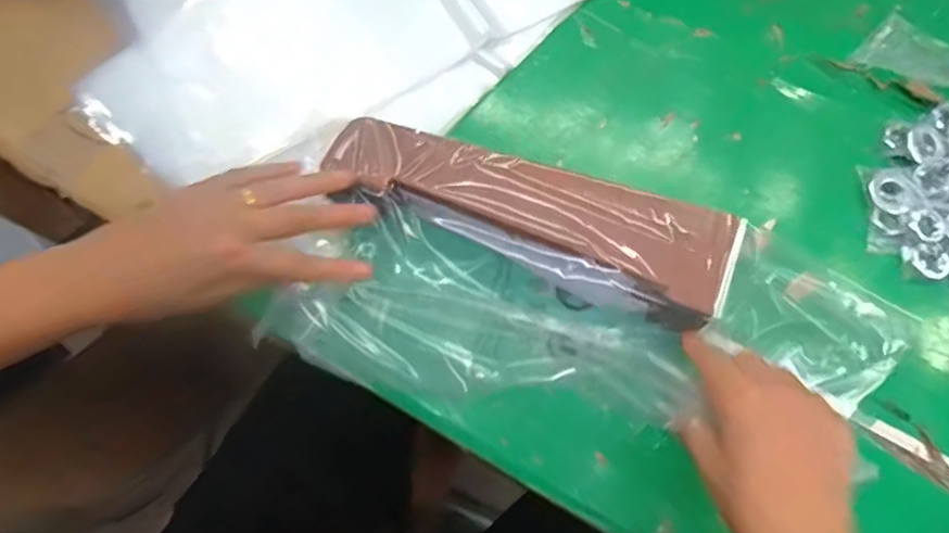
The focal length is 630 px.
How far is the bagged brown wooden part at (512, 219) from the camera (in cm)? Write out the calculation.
Edges: (320, 163), (730, 275)
Real size ≈ 31.4 cm
Size in the image = √((730 − 320)² + (275 − 163)²) = 425 px
Depth = focal length × real size / size in the image = 630 × 31.4 / 425 = 46.5 cm
